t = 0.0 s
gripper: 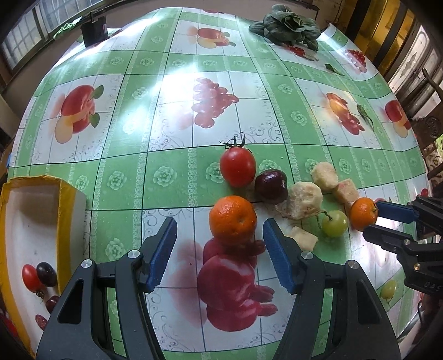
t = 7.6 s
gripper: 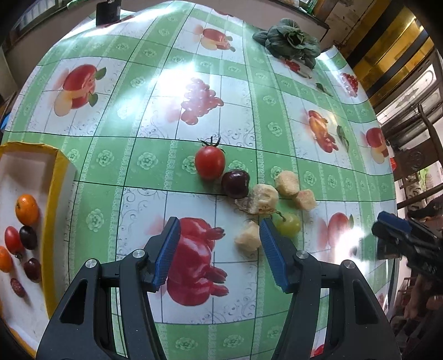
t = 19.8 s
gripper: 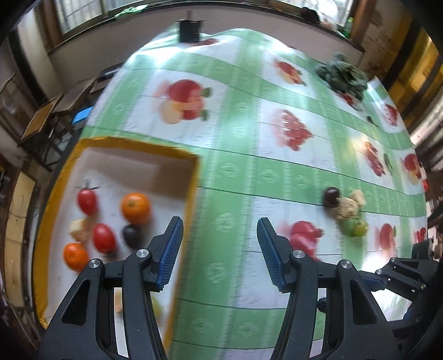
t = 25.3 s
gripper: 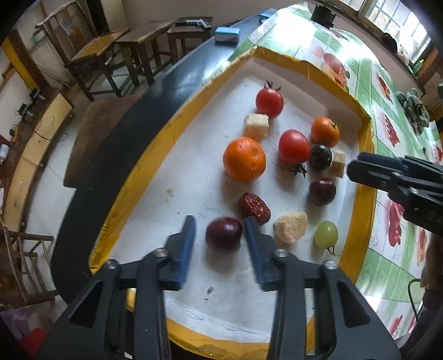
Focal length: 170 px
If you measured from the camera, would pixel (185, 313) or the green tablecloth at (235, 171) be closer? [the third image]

Pixel (185, 313).

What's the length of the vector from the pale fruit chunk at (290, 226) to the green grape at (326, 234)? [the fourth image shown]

About 1.6 inches.

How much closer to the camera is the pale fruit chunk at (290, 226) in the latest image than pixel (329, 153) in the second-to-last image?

4.6 inches.

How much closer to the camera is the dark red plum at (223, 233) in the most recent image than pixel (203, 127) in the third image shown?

5.1 inches.

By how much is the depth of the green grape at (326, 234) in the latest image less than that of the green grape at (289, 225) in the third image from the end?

1.2 inches.

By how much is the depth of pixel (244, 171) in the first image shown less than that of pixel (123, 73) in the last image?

41.5 inches.

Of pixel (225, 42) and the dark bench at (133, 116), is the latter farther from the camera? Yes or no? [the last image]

No.

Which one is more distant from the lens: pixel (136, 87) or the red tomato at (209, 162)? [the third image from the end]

Pixel (136, 87).

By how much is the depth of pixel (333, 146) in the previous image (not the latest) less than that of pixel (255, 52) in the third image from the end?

2.0 inches.

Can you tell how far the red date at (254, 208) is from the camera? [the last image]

About 5.1 inches.

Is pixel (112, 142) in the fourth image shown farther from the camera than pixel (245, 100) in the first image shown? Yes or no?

No.

